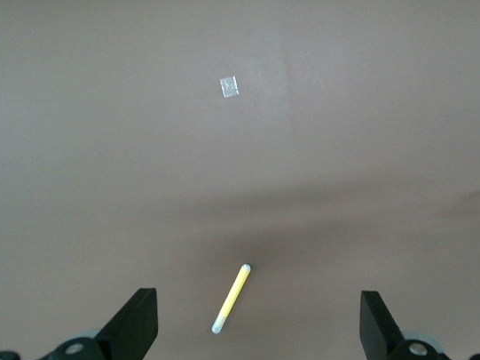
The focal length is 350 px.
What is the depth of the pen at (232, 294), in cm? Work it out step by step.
True size ~ 13.8 cm
Edges: (214, 333), (248, 264)
Size in pixels = sqrt((248 - 214)**2 + (333 - 264)**2) = 77 px
Depth = focal length * true size / size in pixels = 350 * 13.8 / 77 = 62.7 cm
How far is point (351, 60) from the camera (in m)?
0.546
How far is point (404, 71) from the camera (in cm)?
54.9
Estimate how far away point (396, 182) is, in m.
0.572
